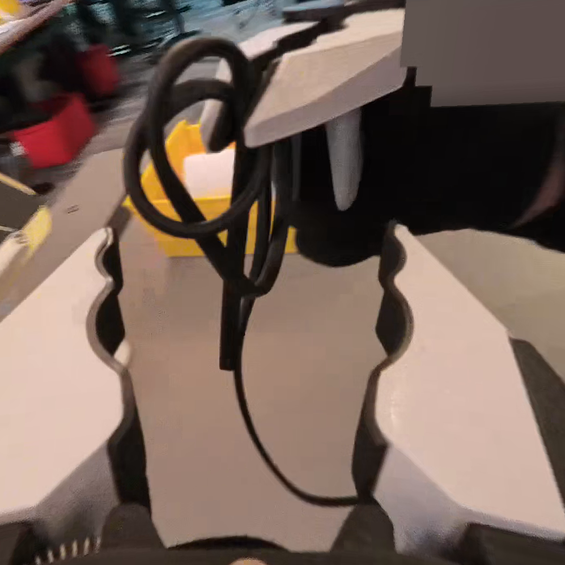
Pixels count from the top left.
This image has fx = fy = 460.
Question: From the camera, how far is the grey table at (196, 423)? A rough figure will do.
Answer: ~43 cm.

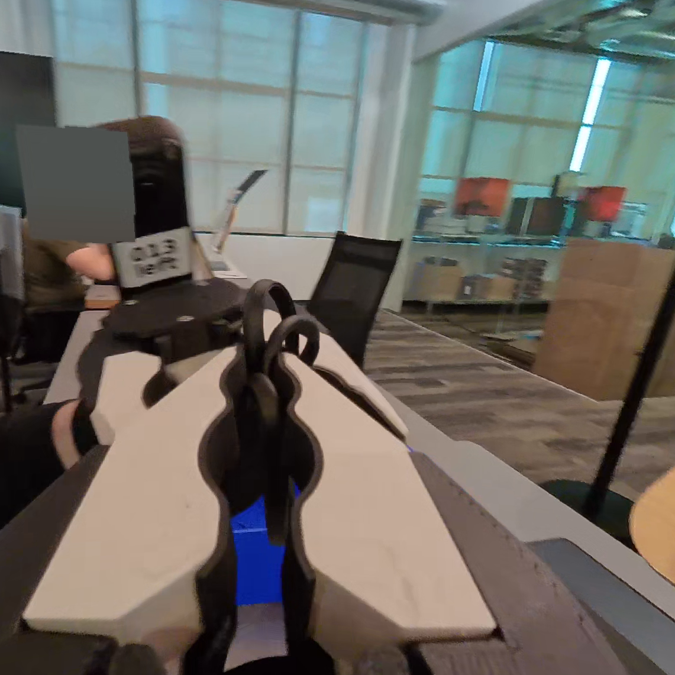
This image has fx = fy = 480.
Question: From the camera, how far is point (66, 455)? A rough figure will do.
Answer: ~29 cm.

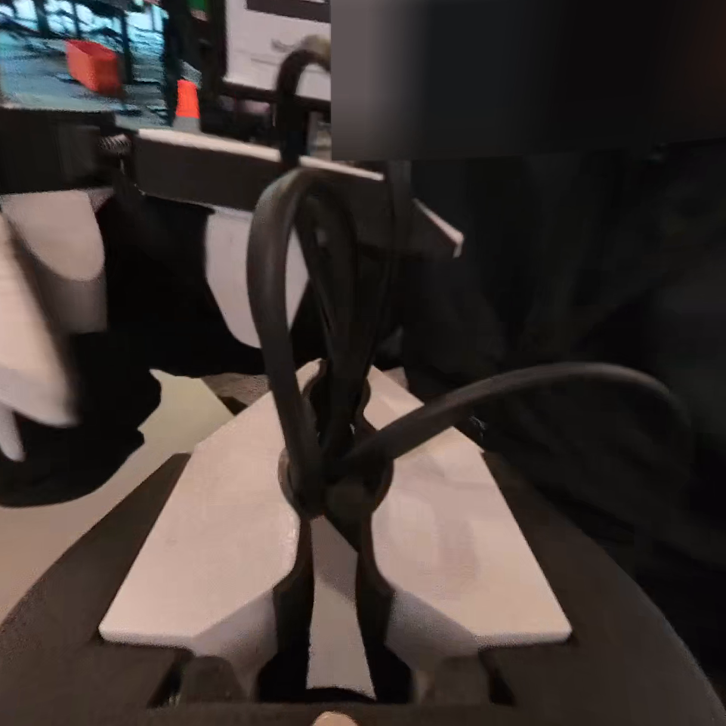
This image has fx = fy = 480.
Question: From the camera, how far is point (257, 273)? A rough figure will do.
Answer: ~7 cm.

